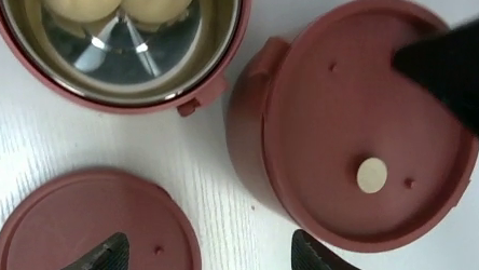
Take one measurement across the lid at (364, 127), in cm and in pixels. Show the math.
Physical span ≈ 14.2 cm
Edge pixels: (331, 11), (398, 245)
Apparent span = sqrt((398 - 331)^2 + (245 - 11)^2) = 243 px
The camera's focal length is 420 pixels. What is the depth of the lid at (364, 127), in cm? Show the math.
Depth = focal length * physical span / apparent span = 420 * 14.2 / 243 = 24.5 cm
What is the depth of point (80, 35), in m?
0.28
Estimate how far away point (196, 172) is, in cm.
32.1
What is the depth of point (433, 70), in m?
0.23
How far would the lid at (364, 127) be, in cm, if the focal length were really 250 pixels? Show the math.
Depth = focal length * physical span / apparent span = 250 * 14.2 / 243 = 14.6 cm
